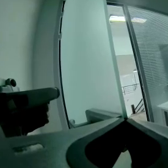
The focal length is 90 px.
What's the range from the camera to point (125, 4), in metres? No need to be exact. approx. 0.95 metres
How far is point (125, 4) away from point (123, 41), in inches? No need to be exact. approx. 25 inches
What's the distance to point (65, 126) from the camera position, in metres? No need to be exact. approx. 0.90 metres
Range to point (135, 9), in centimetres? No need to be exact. approx. 97 centimetres
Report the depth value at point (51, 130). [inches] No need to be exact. approx. 35 inches
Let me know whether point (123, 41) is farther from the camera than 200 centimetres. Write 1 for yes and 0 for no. 0
